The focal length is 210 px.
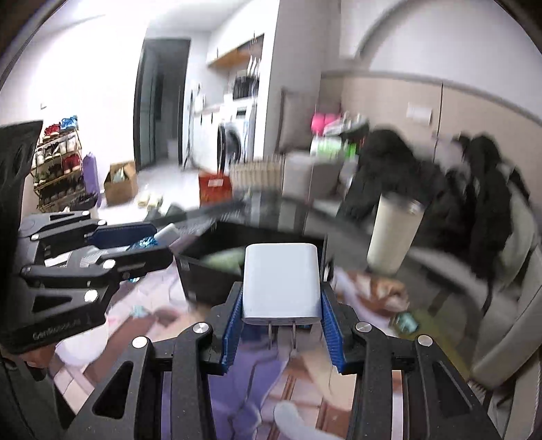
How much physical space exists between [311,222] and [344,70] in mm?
1568

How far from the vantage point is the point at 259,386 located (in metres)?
0.165

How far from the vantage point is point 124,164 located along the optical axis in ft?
6.088

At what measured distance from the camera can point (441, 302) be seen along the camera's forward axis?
0.273 meters

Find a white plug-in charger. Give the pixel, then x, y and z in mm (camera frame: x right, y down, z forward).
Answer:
[282,283], at (6, 33, 106)

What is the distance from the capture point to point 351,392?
153 mm

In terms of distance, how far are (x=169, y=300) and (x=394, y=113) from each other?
1.589m

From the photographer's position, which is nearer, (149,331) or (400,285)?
(149,331)

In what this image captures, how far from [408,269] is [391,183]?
0.591 meters

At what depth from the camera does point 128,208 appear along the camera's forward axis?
166.9 cm

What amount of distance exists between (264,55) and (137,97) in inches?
84.20

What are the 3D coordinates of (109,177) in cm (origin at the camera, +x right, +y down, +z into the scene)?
(-170.3, -48.0, 172.7)

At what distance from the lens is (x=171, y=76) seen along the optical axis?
256.7 centimetres

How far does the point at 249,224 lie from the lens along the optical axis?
328 millimetres

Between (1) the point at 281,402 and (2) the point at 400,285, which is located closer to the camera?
(1) the point at 281,402

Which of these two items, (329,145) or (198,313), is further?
(329,145)

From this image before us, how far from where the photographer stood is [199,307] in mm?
260

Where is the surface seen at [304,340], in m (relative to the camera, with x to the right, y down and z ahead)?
(0.039, 0.144, 0.223)
